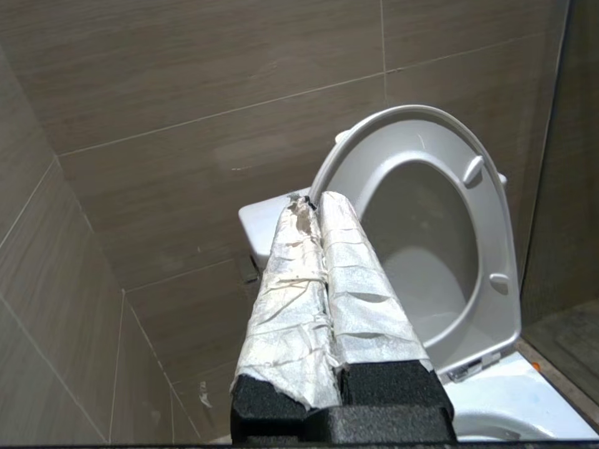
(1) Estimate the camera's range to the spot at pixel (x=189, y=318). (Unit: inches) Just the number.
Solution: 36.1
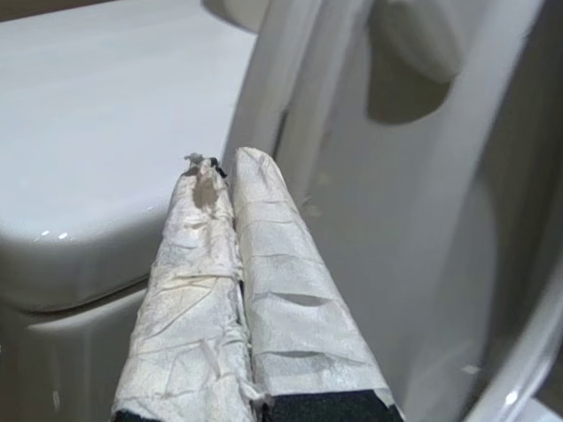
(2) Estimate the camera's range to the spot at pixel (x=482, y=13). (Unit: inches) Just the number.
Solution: 6.3
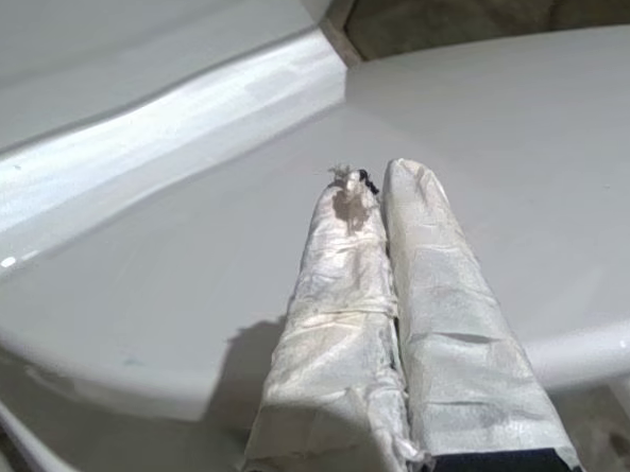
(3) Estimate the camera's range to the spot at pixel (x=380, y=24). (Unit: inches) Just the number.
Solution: 43.5
